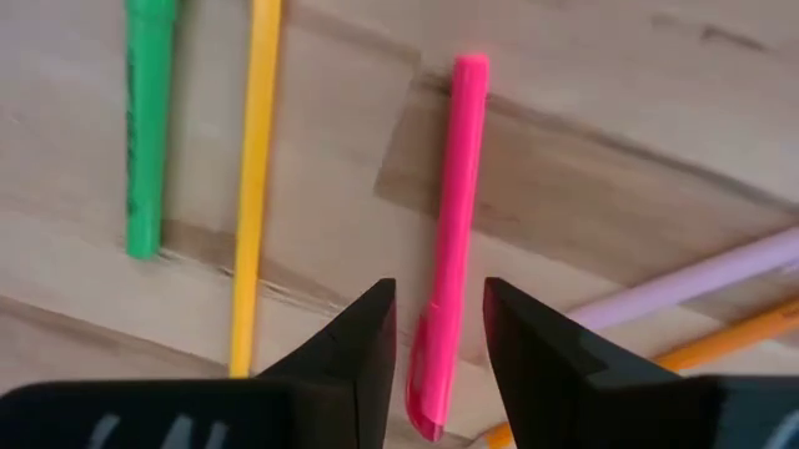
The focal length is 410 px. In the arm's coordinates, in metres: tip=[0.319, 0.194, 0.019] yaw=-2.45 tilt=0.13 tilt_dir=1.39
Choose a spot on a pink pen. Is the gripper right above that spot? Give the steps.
Pink pen: at (447, 237)
Spot straight below the gripper: (447, 254)
Error right in the image ≈ -0.001 m
Error up in the image ≈ 0.006 m
Image right, in the arm's axes = (cos(yaw), sin(yaw)) = (cos(-2.45), sin(-2.45)) = (-0.770, -0.638)
Image up, in the arm's axes = (-sin(yaw), cos(yaw)) = (0.638, -0.770)
Move = error right · image right + error up · image up = -0.001 · (-0.770, -0.638) + 0.006 · (0.638, -0.770) = (0.005, -0.004) m
Target = tip + move = (0.319, 0.194) + (0.005, -0.004) = (0.324, 0.190) m
Distance to move = √(0.005² + (-0.004)²) = 0.006 m
Lined up (within 0.02 m)? 0.006 < 0.02, so yes
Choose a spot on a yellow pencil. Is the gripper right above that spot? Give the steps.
Yellow pencil: at (255, 187)
Spot straight below the gripper: (447, 254)
Error right in the image ≈ -0.059 m
Error up in the image ≈ 0.020 m
Image right, in the arm's axes = (cos(yaw), sin(yaw)) = (cos(-2.45), sin(-2.45)) = (-0.770, -0.638)
Image up, in the arm's axes = (-sin(yaw), cos(yaw)) = (0.638, -0.770)
Move = error right · image right + error up · image up = -0.059 · (-0.770, -0.638) + 0.020 · (0.638, -0.770) = (0.058, 0.022) m
Target = tip + move = (0.319, 0.194) + (0.058, 0.022) = (0.377, 0.216) m
Distance to move = √(0.058² + 0.022²) = 0.062 m
Lined up (within 0.02 m)? 0.062 ≥ 0.02, so no
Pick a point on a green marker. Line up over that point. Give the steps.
Green marker: at (147, 119)
Spot straight below the gripper: (447, 254)
Error right in the image ≈ -0.085 m
Error up in the image ≈ 0.042 m
Image right, in the arm's axes = (cos(yaw), sin(yaw)) = (cos(-2.45), sin(-2.45)) = (-0.770, -0.638)
Image up, in the arm's axes = (-sin(yaw), cos(yaw)) = (0.638, -0.770)
Move = error right · image right + error up · image up = -0.085 · (-0.770, -0.638) + 0.042 · (0.638, -0.770) = (0.092, 0.022) m
Target = tip + move = (0.319, 0.194) + (0.092, 0.022) = (0.411, 0.216) m
Distance to move = √(0.092² + 0.022²) = 0.095 m
Lined up to begin with (within 0.02 m)? 0.095 ≥ 0.02, so no
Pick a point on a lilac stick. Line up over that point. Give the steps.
Lilac stick: at (700, 289)
Spot straight below the gripper: (447, 254)
Error right in the image ≈ 0.083 m
Error up in the image ≈ -0.011 m
Image right, in the arm's axes = (cos(yaw), sin(yaw)) = (cos(-2.45), sin(-2.45)) = (-0.770, -0.638)
Image up, in the arm's axes = (-sin(yaw), cos(yaw)) = (0.638, -0.770)
Move = error right · image right + error up · image up = 0.083 · (-0.770, -0.638) + (-0.011) · (0.638, -0.770) = (-0.071, -0.044) m
Target = tip + move = (0.319, 0.194) + (-0.071, -0.044) = (0.248, 0.150) m
Distance to move = √((-0.071)² + (-0.044)²) = 0.084 m
Lined up to begin with (within 0.02 m)? 0.084 ≥ 0.02, so no
